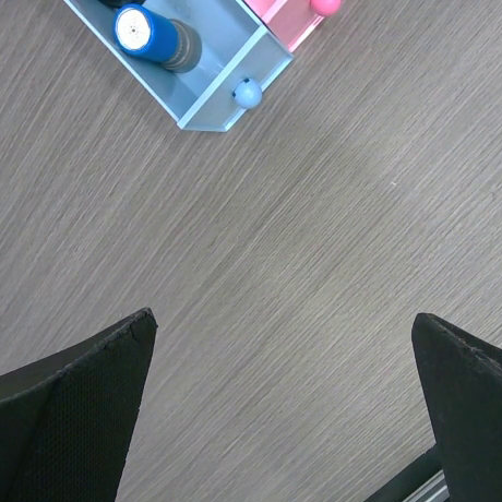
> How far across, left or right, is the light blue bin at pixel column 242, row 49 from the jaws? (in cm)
Left 2.5 cm
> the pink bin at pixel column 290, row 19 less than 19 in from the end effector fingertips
Yep
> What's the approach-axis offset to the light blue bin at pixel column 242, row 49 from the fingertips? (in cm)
15.7 cm
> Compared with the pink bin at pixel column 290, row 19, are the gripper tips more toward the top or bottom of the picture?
Bottom
